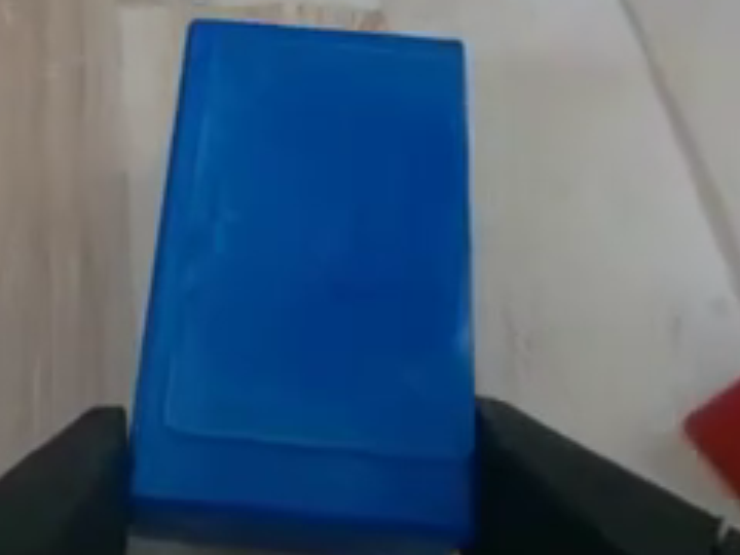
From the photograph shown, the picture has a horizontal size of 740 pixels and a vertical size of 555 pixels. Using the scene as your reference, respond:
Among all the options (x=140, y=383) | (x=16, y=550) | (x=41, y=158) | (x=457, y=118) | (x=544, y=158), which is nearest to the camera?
(x=16, y=550)

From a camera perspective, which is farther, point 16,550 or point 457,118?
point 457,118

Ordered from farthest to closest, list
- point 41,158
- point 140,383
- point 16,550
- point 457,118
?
point 41,158, point 457,118, point 140,383, point 16,550

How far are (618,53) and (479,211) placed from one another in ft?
0.150

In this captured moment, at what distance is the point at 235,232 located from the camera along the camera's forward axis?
10.3 centimetres

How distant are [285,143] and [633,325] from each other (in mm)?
64

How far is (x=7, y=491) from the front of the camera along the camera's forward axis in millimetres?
78

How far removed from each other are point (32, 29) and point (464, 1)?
0.239 feet

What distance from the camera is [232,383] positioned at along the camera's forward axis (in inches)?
3.75

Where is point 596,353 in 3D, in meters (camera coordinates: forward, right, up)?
(0.143, 0.030, -0.010)

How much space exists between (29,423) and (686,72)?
0.124m

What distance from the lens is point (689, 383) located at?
145 millimetres

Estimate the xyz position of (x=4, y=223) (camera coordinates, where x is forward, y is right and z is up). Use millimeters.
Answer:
(129, -49, 7)

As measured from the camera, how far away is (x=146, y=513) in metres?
0.092

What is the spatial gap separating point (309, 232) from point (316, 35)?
0.088 ft

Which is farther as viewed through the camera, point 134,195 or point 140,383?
point 134,195

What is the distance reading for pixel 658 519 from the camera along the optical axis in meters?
0.080

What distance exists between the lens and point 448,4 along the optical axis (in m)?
0.173

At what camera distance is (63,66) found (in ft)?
0.478

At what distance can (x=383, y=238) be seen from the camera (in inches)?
4.16

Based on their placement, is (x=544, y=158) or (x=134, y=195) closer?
(x=134, y=195)

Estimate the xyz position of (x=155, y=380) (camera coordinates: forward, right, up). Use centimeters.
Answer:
(9.4, -2.1, -1.0)

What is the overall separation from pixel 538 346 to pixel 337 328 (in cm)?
4.9
